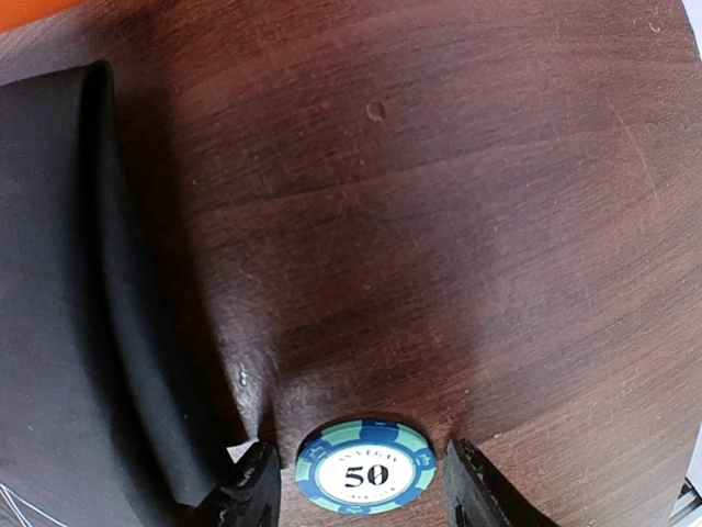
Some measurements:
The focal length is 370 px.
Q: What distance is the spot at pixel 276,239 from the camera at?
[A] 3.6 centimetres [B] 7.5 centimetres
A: B
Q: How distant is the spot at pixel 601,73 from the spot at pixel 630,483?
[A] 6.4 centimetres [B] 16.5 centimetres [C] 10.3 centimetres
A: B
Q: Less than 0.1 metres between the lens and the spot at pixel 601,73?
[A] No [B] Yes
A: B
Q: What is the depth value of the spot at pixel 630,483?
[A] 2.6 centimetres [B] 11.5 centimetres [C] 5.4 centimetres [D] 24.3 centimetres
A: B
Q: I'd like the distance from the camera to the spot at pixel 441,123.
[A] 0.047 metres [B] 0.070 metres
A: B
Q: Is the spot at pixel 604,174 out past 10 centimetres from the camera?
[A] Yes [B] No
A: B
